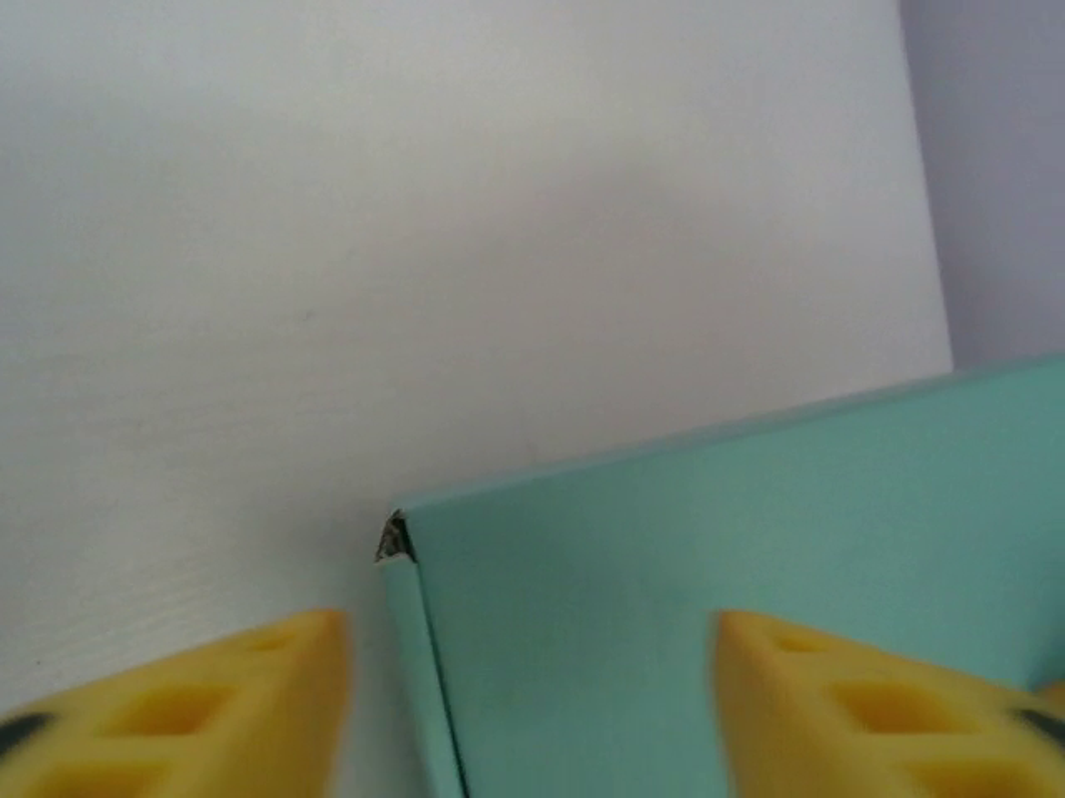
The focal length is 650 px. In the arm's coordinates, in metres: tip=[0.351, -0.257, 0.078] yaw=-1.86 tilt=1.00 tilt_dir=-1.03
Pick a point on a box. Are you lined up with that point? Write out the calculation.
Box: at (892, 519)
Where the gripper would land if it went straight down: (453, 628)
Error right in the picture ≈ 0.078 m
Error up in the picture ≈ 0.019 m
Picture right, in the arm's axes = (cos(yaw), sin(yaw)) = (cos(-1.86), sin(-1.86)) = (-0.285, -0.958)
Picture up, in the arm's axes = (-sin(yaw), cos(yaw)) = (0.958, -0.285)
Move = error right · picture right + error up · picture up = 0.078 · (-0.285, -0.958) + 0.019 · (0.958, -0.285) = (-0.004, -0.080) m
Goal = tip + move = (0.351, -0.257) + (-0.004, -0.080) = (0.347, -0.337) m
Distance to move = √((-0.004)² + (-0.080)²) = 0.080 m
Lined up (within 0.02 m)? 0.080 ≥ 0.02, so no
